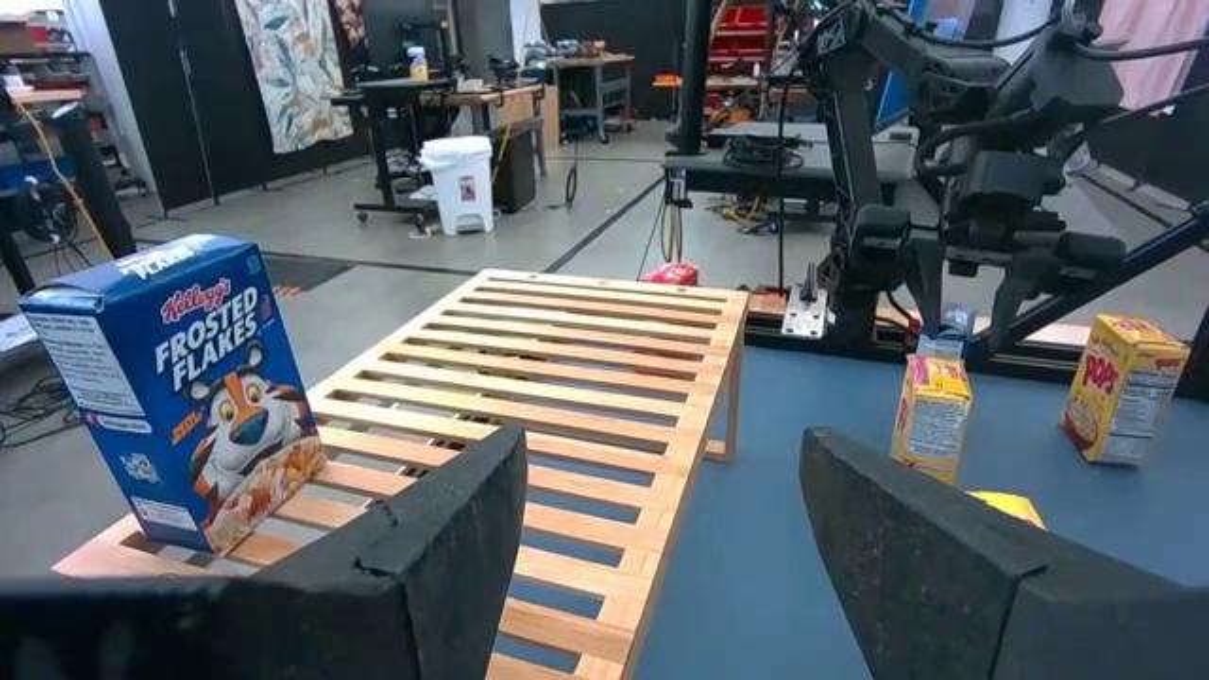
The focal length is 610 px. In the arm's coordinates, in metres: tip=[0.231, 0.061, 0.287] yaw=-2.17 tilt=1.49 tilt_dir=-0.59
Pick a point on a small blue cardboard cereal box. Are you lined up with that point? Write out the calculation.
Small blue cardboard cereal box: at (157, 323)
Where the gripper would land if it went straight down: below the picture
Gap right in the picture: about -0.182 m
Gap up in the picture: about 0.120 m
Picture right, in the arm's axes = (cos(yaw), sin(yaw)) = (cos(-2.17), sin(-2.17)) = (-0.564, -0.826)
Picture up, in the arm's axes = (-sin(yaw), cos(yaw)) = (0.826, -0.564)
Move = gap right * picture right + gap up * picture up = -0.182 * (-0.564, -0.826) + 0.120 * (0.826, -0.564) = (0.202, 0.083) m
Target = tip + move = (0.231, 0.061) + (0.202, 0.083) = (0.433, 0.144) m
Distance to move = sqrt(0.202^2 + 0.083^2) = 0.218 m
Lined up (within 0.02 m)? 0.218 >= 0.02, so no
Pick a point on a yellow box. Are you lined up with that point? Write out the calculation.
Yellow box: at (937, 397)
Where the gripper would land if it went straight down: below the picture
Gap right in the picture: about 0.230 m
Gap up in the picture: about 0.307 m
Picture right, in the arm's axes = (cos(yaw), sin(yaw)) = (cos(-2.17), sin(-2.17)) = (-0.564, -0.826)
Picture up, in the arm's axes = (-sin(yaw), cos(yaw)) = (0.826, -0.564)
Move = gap right * picture right + gap up * picture up = 0.230 * (-0.564, -0.826) + 0.307 * (0.826, -0.564) = (0.124, -0.363) m
Target = tip + move = (0.231, 0.061) + (0.124, -0.363) = (0.355, -0.302) m
Distance to move = sqrt(0.124^2 + (-0.363)^2) = 0.384 m
Lined up (within 0.02 m)? 0.384 >= 0.02, so no
